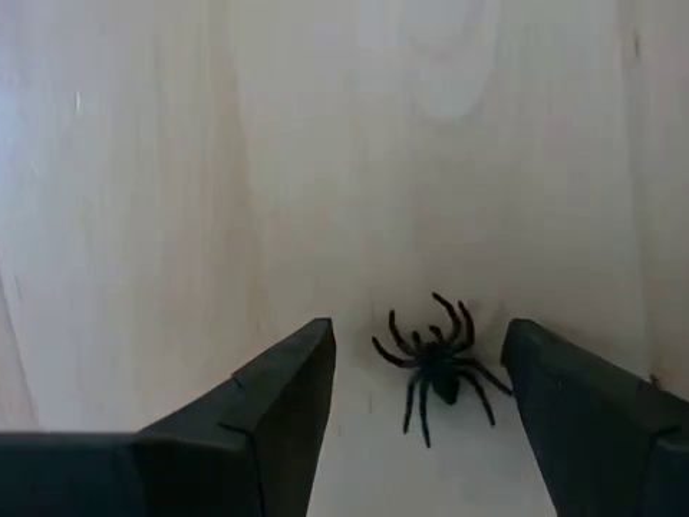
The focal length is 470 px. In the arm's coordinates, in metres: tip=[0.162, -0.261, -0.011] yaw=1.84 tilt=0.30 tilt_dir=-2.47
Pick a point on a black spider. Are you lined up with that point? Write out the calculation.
Black spider: at (437, 365)
Going straight down, the gripper lands at: (429, 341)
Error right in the picture ≈ 0.002 m
Error up in the picture ≈ -0.006 m
Picture right, in the arm's axes = (cos(yaw), sin(yaw)) = (cos(1.84), sin(1.84)) = (-0.266, 0.964)
Picture up, in the arm's axes = (-sin(yaw), cos(yaw)) = (-0.964, -0.266)
Move = error right · picture right + error up · picture up = 0.002 · (-0.266, 0.964) + (-0.006) · (-0.964, -0.266) = (0.005, 0.004) m
Goal = tip + move = (0.162, -0.261) + (0.005, 0.004) = (0.167, -0.257) m
Length of the move = √(0.005² + 0.004²) = 0.006 m
Lined up (within 0.02 m)? 0.006 < 0.02, so yes
